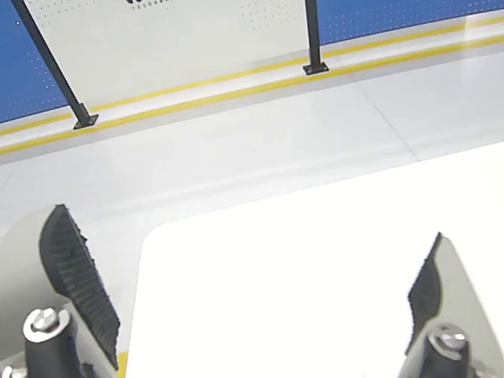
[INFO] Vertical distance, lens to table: 27.3 centimeters
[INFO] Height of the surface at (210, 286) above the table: 0.0 centimeters
